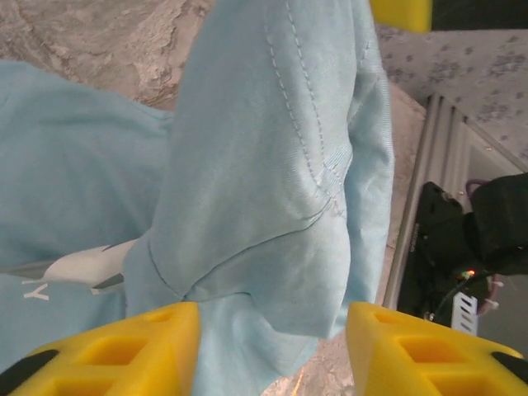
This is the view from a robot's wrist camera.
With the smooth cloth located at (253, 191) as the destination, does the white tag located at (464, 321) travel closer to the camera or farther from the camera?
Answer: Closer
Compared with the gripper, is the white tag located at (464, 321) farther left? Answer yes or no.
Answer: No
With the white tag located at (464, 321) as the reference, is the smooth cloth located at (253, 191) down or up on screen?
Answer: Up
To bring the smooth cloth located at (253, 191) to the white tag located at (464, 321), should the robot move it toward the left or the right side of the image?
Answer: Right
